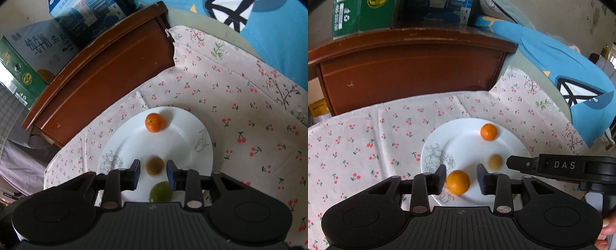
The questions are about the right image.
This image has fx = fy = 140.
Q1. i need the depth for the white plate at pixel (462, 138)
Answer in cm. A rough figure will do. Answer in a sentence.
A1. The white plate at pixel (462, 138) appears at a camera distance of 27cm.

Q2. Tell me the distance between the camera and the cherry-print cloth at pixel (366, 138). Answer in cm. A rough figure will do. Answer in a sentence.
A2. Relative to the camera, the cherry-print cloth at pixel (366, 138) sits at a depth of 22cm.

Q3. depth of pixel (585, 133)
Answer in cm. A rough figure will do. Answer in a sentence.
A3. The depth of pixel (585, 133) is 22cm.

